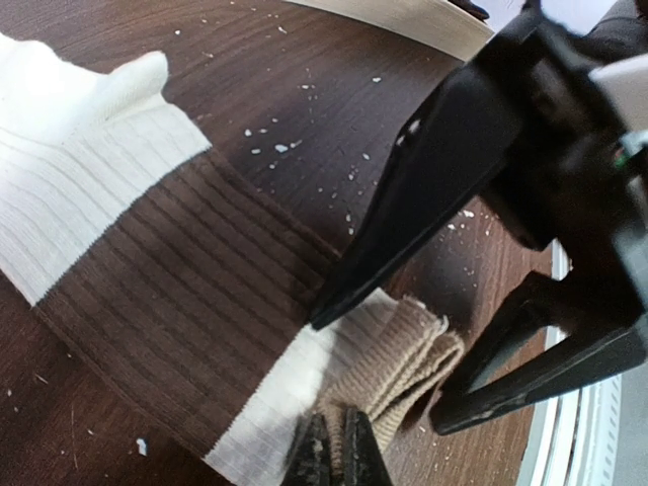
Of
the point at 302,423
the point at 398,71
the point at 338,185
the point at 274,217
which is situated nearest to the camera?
the point at 302,423

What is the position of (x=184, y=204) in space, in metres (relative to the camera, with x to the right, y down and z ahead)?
(-0.050, -0.016, 0.106)

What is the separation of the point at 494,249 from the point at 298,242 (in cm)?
12.3

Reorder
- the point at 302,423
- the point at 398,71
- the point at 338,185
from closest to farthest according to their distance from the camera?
1. the point at 302,423
2. the point at 338,185
3. the point at 398,71

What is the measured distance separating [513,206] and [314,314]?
0.080 meters

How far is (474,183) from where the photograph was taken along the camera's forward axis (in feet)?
0.233

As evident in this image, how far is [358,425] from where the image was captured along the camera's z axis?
8.2cm

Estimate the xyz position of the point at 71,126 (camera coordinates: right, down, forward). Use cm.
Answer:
(-9.1, -4.4, 8.9)

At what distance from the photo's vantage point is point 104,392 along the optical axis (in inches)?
2.91

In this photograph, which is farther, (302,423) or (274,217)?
(274,217)

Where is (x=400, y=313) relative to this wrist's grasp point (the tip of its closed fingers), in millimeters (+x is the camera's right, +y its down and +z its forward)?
(19, -34, 7)

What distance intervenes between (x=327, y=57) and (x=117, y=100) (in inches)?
5.16

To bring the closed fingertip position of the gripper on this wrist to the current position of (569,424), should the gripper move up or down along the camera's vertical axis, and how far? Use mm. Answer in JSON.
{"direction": "down", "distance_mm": 55}

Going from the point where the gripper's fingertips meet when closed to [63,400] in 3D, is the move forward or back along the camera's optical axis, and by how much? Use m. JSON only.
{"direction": "back", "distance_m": 0.027}

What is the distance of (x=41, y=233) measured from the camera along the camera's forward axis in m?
0.076

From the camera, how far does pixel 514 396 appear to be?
0.087 meters

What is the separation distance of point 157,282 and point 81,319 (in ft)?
0.086

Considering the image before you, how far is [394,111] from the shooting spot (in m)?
0.191

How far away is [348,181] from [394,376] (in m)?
0.087

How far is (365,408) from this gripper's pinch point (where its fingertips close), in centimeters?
1.2

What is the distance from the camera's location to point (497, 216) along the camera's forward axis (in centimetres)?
12.6

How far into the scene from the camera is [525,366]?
0.293 feet

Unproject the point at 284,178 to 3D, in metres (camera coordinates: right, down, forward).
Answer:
(-0.019, -0.029, 0.132)

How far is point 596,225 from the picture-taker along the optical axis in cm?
6.8

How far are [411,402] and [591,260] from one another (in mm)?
70

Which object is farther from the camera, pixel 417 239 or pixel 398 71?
pixel 398 71

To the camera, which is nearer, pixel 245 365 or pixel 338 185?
pixel 245 365
